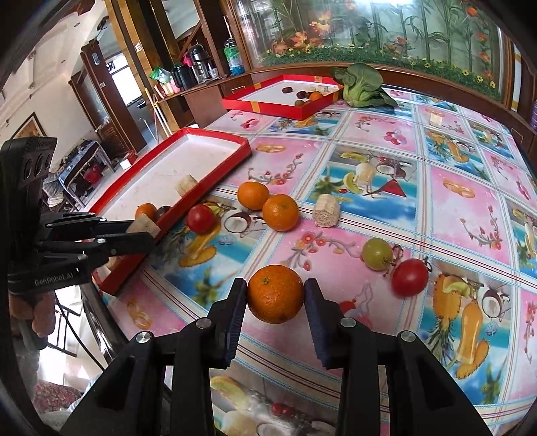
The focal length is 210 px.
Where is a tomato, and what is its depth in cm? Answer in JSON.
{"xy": [200, 218], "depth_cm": 21.3}
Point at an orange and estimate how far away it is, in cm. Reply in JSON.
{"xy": [275, 294], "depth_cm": 10.7}
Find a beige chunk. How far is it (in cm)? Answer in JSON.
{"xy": [327, 208], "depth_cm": 18.3}
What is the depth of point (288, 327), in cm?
14.7
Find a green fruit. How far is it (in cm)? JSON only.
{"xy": [377, 255], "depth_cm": 14.6}
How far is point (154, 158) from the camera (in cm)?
34.9
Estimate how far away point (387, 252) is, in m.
0.145
